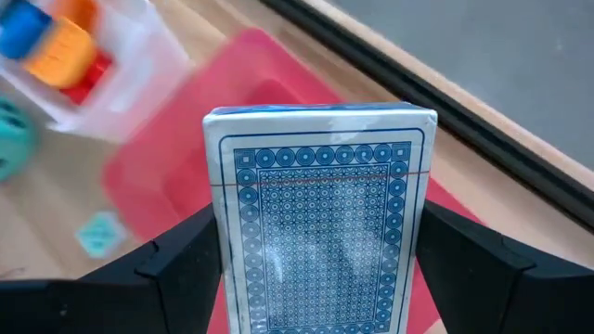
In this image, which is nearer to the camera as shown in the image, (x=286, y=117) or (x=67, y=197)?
(x=286, y=117)

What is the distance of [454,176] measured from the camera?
253 millimetres

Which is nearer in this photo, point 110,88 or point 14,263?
point 110,88

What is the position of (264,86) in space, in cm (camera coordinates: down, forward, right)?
(-7.9, 30.7, -3.2)

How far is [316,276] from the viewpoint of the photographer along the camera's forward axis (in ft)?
0.33

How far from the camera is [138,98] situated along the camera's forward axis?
290mm

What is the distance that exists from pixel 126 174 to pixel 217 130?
0.748ft

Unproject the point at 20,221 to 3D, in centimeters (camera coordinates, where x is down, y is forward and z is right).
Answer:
(6.3, 33.4, -30.7)

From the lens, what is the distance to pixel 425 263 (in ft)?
0.30

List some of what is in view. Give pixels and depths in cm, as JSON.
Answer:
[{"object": "card deck", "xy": [320, 218], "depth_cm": 9.2}]

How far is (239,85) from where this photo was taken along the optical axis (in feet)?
0.94

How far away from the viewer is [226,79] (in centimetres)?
26.7

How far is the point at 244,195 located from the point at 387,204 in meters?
0.04

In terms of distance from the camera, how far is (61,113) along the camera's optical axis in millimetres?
283

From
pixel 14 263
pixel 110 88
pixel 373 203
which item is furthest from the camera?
pixel 14 263

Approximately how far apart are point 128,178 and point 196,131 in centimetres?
7.4

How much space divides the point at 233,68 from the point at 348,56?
107 millimetres

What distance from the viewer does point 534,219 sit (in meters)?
0.24
